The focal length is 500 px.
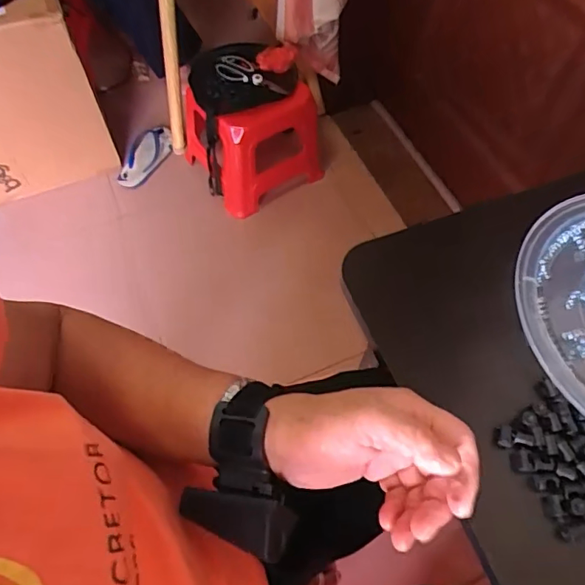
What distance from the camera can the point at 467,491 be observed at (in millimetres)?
284

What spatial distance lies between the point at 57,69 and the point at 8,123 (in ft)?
0.739

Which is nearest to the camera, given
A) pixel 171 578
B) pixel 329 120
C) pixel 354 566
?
pixel 171 578

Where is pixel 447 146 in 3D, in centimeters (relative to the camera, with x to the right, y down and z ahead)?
(48.5, -45.6, 153.2)

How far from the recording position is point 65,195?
1.382 meters

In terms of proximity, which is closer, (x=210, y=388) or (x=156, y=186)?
(x=210, y=388)

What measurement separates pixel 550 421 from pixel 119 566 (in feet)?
0.903

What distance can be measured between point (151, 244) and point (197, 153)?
0.329 meters

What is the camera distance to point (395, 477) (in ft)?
1.084

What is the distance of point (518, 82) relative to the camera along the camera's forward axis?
1.186 m

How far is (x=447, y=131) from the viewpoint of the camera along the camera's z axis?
58.49 inches

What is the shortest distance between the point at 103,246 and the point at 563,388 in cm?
121.8

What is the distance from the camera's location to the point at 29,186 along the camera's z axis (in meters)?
1.377

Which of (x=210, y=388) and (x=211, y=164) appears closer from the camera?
(x=210, y=388)

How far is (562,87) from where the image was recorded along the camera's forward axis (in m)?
1.005

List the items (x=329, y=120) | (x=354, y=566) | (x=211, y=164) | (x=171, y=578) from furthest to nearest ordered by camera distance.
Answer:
(x=329, y=120)
(x=211, y=164)
(x=354, y=566)
(x=171, y=578)

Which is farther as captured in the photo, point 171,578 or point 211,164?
point 211,164

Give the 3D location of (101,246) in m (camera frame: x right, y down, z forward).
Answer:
(-0.502, -0.124, 1.342)

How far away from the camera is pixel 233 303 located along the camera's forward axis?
1.402 meters

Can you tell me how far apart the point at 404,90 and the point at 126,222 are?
0.860 meters

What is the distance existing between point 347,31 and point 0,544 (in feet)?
4.287

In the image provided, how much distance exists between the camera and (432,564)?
819 mm

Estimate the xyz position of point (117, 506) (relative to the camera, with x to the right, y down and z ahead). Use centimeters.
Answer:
(-8.6, 10.6, 25.9)
